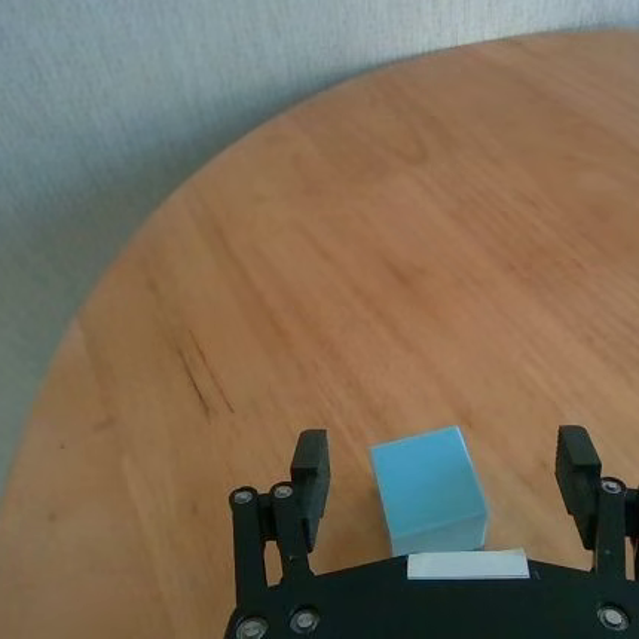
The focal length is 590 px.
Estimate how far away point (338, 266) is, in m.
0.28
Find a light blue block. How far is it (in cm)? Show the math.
Pixel: (431, 491)
Opposite edges: (382, 506), (479, 484)
Size in pixels = √((479 − 382)² + (506 − 484)²) = 99 px
True size ≈ 3.0 cm
Distance from the camera = focal length × true size / size in pixels = 590 × 3.0 / 99 = 17.9 cm
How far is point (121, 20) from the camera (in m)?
0.36
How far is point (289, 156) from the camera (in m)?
0.35
